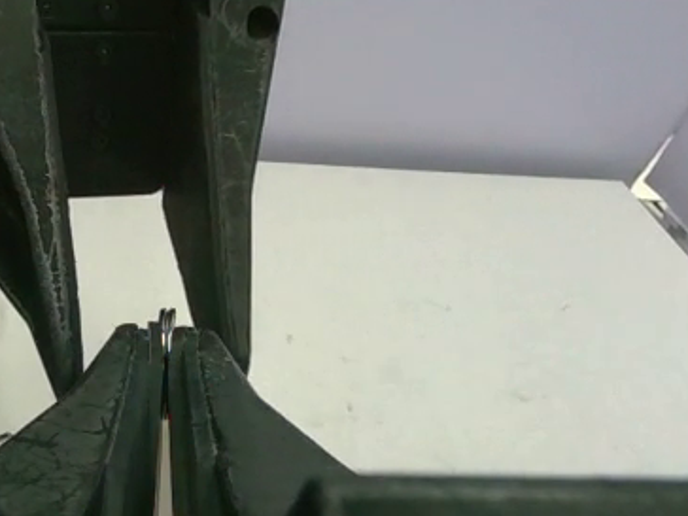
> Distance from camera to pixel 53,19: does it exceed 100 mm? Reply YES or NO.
YES
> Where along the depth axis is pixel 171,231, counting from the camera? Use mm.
about 208 mm
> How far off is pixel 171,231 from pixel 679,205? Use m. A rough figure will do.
about 0.86 m
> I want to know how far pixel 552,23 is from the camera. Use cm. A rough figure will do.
about 81 cm
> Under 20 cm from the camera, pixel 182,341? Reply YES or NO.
YES
